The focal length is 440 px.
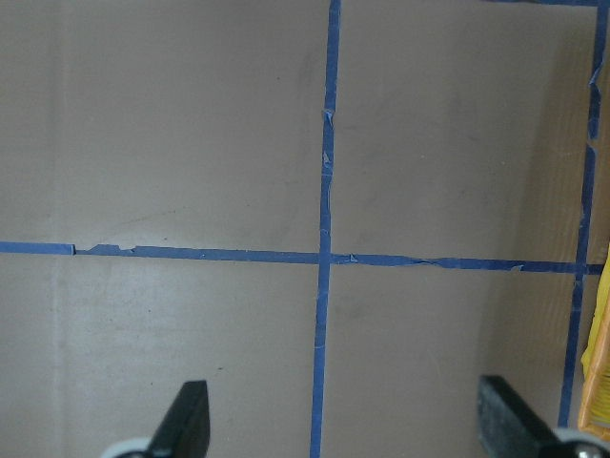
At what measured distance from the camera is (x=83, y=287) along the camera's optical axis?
0.41 metres

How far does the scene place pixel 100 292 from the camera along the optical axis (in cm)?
41.0

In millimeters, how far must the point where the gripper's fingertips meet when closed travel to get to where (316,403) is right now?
282

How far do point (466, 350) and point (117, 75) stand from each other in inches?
15.98

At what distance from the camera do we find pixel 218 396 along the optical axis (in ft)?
1.38

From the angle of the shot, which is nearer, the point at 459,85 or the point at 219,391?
the point at 459,85

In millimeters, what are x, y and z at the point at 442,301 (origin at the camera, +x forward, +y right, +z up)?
(410, 123, -71)

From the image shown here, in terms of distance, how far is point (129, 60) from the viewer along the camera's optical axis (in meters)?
0.39

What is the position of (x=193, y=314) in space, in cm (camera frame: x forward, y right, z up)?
(41.2, -11.0, -8.3)

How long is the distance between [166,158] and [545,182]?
13.56 inches

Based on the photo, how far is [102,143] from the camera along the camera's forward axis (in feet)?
1.30

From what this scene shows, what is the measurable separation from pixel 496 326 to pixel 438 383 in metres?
0.08

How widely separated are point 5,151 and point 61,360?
0.20 metres

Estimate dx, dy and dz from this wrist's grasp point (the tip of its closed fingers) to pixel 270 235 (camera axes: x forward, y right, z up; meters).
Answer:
(0.245, -0.048, 0.052)

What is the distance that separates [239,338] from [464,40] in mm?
337

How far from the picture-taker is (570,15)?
385 mm

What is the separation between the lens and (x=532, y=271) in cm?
40.7

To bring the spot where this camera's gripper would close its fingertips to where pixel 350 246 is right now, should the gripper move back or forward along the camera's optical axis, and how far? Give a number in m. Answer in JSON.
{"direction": "forward", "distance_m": 0.246}

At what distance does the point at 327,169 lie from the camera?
1.308 ft

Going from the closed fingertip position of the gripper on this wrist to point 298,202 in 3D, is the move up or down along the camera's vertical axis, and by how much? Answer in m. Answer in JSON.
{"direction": "up", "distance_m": 0.081}

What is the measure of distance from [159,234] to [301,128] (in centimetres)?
16.2

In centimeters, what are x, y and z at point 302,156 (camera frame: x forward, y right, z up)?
(39.8, -0.7, 6.2)

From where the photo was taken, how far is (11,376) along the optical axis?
0.42m
